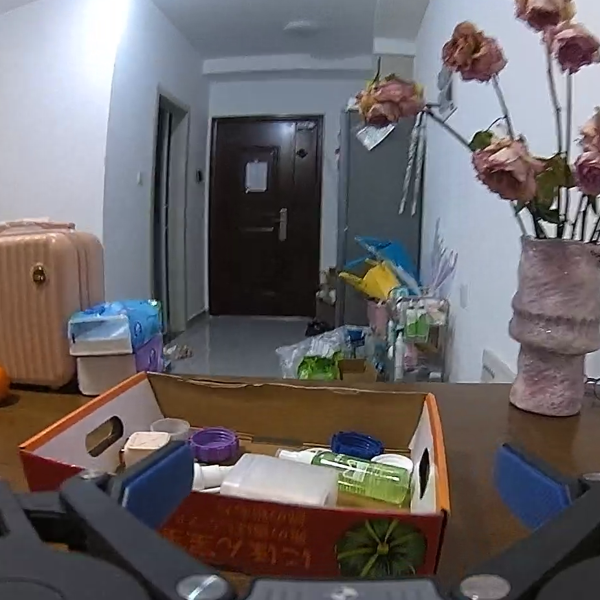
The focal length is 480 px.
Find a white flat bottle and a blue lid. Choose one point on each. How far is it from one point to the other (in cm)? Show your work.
White flat bottle: pixel (280, 481), depth ≈ 36.1 cm
Blue lid: pixel (353, 443), depth ≈ 49.2 cm
Offset across the image ≈ 5.8 cm
Depth offset = 49.2 - 36.1 = 13.1 cm
Straight-line distance = √(offset across the image² + depth offset²) = √(5.8² + 13.1²) = 14.3 cm
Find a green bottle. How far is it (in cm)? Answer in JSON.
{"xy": [374, 478], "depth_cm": 40.5}
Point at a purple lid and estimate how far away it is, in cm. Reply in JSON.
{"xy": [213, 443], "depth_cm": 46.7}
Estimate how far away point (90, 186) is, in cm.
254.9
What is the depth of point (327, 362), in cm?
275.5
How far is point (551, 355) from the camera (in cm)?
60.0
